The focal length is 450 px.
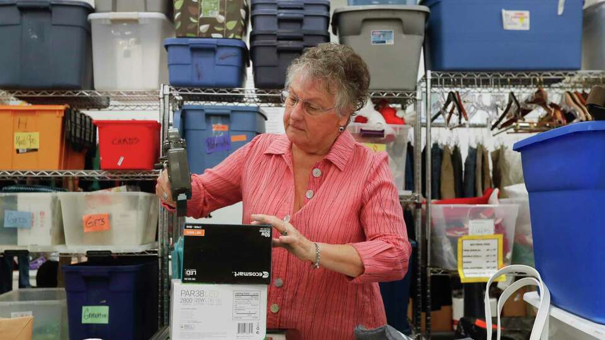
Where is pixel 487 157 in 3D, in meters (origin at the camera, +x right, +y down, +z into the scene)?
(1.13, -0.08, 2.72)

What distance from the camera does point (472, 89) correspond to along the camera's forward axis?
2.86 metres

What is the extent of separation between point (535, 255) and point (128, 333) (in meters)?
1.89

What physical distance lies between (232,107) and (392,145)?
896 millimetres

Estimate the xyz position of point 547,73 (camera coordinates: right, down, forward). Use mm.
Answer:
(1336, -523, 2424)

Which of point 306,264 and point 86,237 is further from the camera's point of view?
point 86,237

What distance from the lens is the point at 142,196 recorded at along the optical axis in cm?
232

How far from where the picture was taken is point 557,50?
2365 millimetres

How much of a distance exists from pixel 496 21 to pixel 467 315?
1.59 meters

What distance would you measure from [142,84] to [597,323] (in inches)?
90.5

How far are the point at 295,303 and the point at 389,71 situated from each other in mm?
1514

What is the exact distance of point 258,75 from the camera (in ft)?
8.04

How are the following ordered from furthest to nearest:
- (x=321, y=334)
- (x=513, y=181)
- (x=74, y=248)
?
1. (x=513, y=181)
2. (x=74, y=248)
3. (x=321, y=334)

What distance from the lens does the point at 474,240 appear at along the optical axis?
2197mm

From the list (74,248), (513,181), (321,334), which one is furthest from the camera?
(513,181)

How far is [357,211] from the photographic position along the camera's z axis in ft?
4.52

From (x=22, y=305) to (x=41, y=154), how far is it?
772mm

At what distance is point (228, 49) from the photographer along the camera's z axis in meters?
2.43

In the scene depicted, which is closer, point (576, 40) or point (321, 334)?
point (321, 334)

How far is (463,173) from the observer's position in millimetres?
2727

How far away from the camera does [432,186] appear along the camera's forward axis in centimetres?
266

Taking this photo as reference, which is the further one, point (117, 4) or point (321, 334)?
point (117, 4)

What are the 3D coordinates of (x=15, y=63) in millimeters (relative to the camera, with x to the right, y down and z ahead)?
(-1548, -573, 2402)
